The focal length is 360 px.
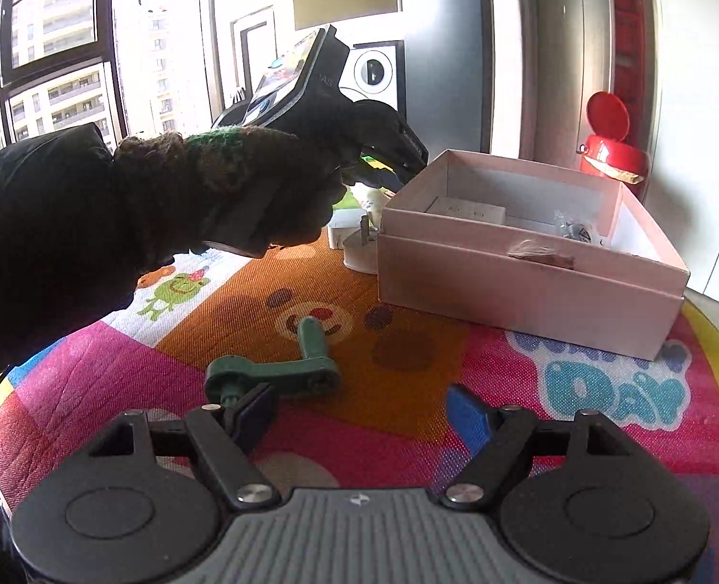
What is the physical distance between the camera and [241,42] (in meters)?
1.631

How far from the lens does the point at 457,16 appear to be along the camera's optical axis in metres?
0.894

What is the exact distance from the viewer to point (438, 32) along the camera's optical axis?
96.7 centimetres

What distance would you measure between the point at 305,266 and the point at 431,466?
195 mm

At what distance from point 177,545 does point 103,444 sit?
0.128 ft

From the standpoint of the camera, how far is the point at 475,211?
30.5 cm

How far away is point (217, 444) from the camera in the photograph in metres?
0.070

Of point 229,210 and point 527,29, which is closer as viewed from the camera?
point 229,210

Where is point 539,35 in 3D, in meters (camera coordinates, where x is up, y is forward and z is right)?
(0.950, 0.925, 0.654)

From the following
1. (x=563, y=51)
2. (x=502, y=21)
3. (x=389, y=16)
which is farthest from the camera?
(x=389, y=16)

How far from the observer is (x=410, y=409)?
0.552 ft

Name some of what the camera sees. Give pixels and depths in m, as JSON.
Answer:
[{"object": "pink box", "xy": [523, 279], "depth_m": 0.189}, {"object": "green crank", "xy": [279, 367], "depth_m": 0.169}]

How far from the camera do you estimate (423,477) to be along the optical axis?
0.448ft

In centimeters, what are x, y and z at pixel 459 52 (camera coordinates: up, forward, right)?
(81.0, 96.8, 33.5)

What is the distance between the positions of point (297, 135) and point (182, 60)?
237.5 centimetres

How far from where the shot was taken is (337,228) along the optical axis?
300 mm

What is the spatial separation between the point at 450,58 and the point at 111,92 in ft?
5.918

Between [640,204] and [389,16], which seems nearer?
[640,204]
